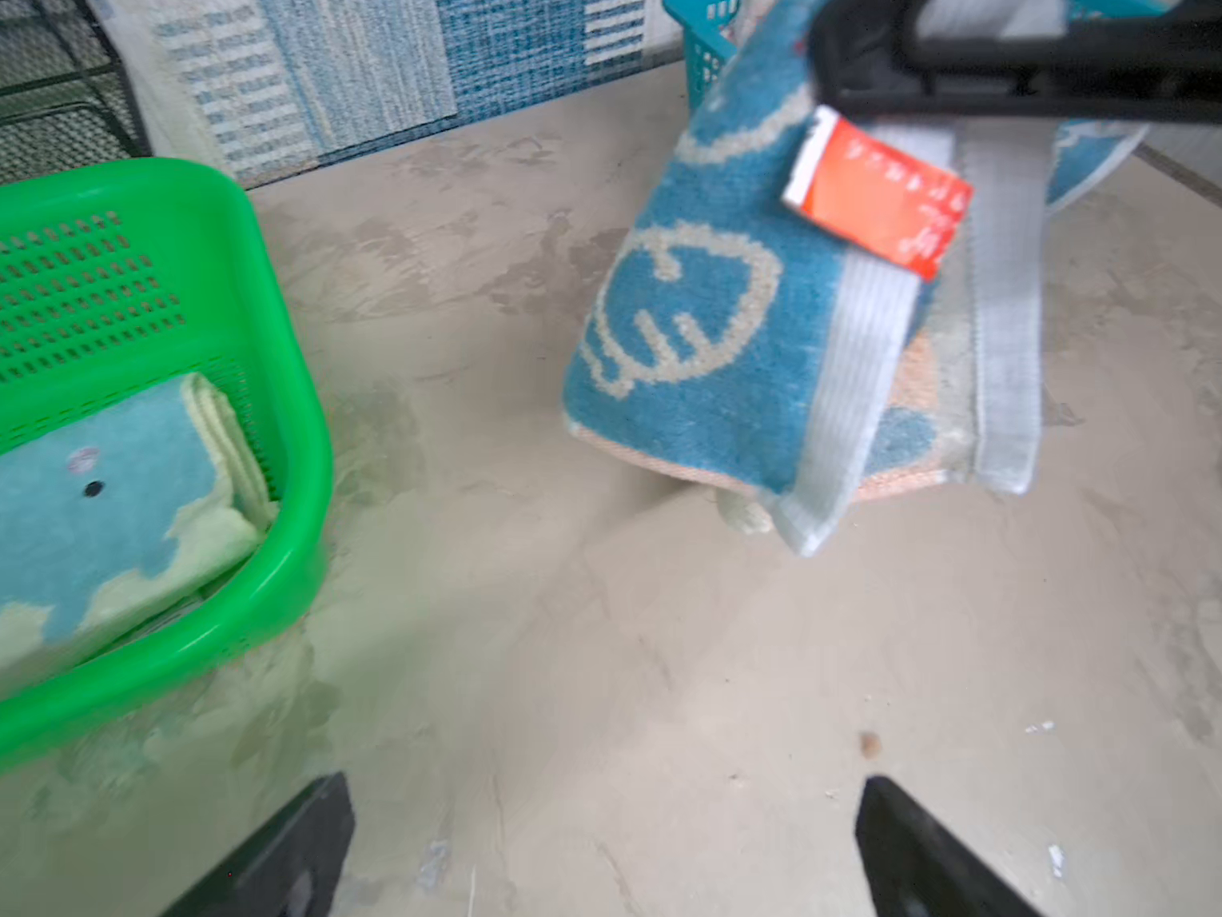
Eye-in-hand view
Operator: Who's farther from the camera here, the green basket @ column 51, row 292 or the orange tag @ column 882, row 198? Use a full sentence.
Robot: Of the green basket @ column 51, row 292 and the orange tag @ column 882, row 198, the more distant from the viewpoint is the green basket.
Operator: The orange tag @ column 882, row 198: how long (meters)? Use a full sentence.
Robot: The true length of the orange tag @ column 882, row 198, not its pixel size, is 0.032 meters.
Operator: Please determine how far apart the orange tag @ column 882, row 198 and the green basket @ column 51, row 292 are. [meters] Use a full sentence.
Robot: In the real scene, the orange tag @ column 882, row 198 and the green basket @ column 51, row 292 are separated by 0.406 meters, point to point.
